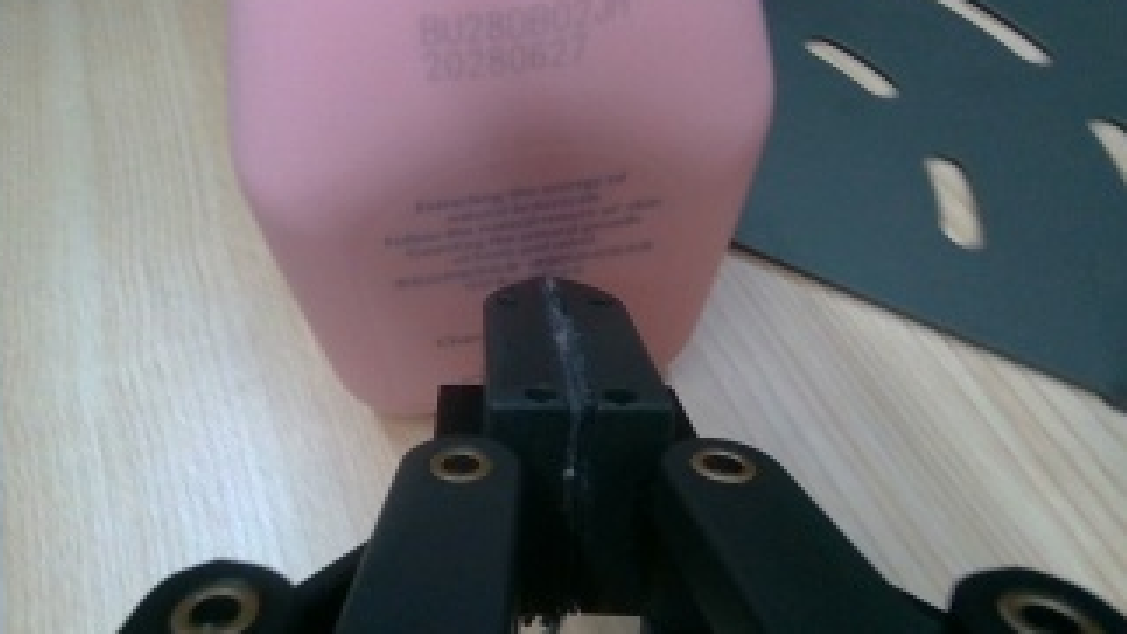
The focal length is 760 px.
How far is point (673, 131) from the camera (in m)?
0.08
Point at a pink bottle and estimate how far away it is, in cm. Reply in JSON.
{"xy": [502, 57], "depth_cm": 9.4}
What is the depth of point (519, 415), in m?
0.08
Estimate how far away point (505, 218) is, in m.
0.09
